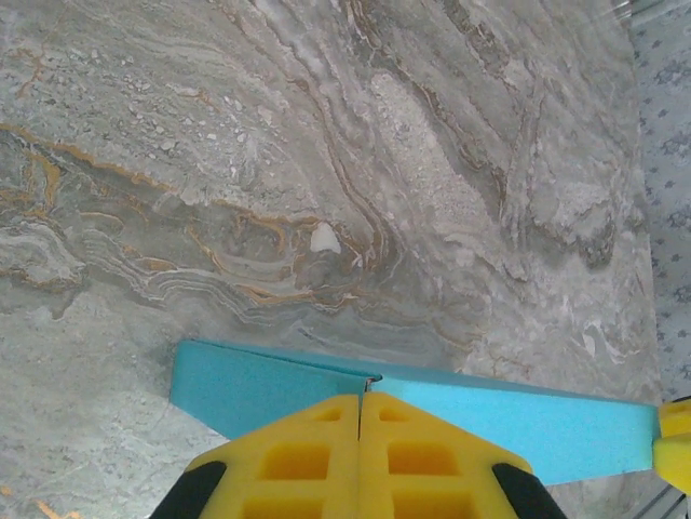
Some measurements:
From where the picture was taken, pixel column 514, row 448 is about 13.6 centimetres away.
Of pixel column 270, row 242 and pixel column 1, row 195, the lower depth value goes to pixel column 1, row 195.
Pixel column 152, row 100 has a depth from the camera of 19.2 centimetres.
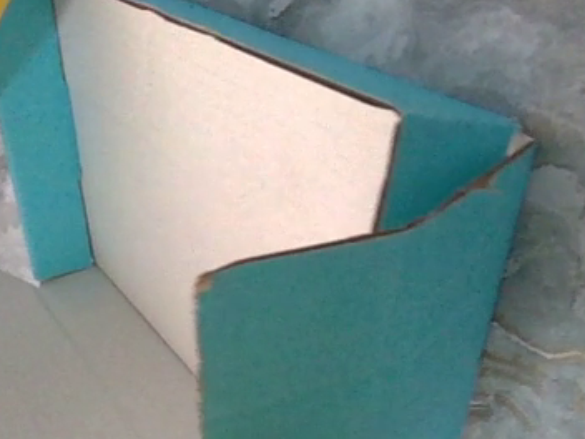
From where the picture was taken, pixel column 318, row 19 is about 12.5 centimetres away.
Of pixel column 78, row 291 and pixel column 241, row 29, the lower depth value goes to pixel column 241, row 29.
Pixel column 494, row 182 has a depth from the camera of 9.2 centimetres.
